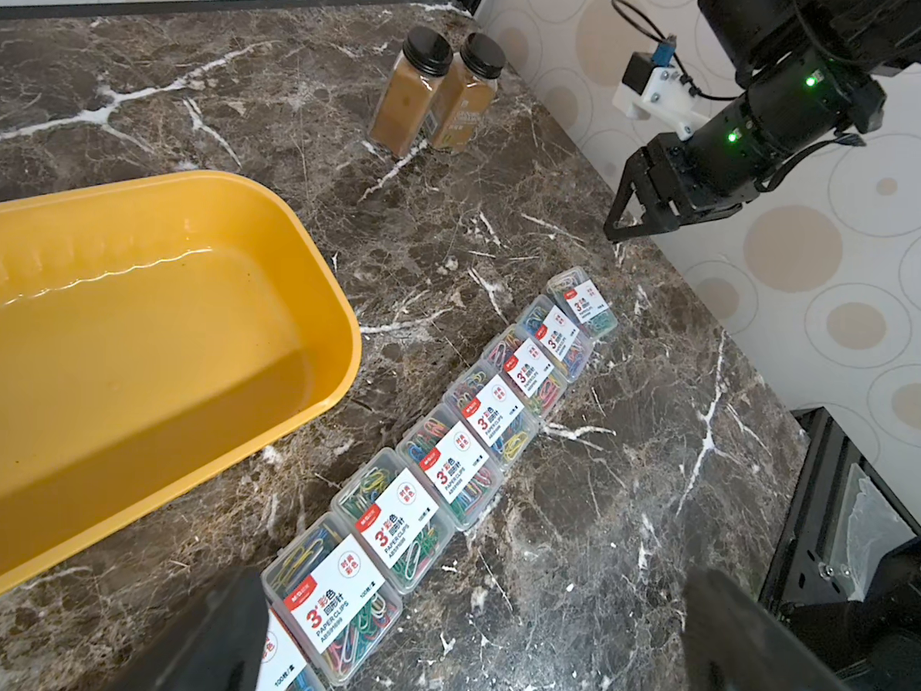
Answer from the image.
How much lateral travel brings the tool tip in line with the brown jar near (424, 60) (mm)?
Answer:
left by 39
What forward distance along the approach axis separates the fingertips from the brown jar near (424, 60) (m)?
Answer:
0.410
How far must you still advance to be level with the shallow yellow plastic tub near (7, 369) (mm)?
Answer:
171
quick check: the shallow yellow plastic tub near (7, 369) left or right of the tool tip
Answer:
left
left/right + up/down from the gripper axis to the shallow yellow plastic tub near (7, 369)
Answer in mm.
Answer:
left by 249 / down by 69
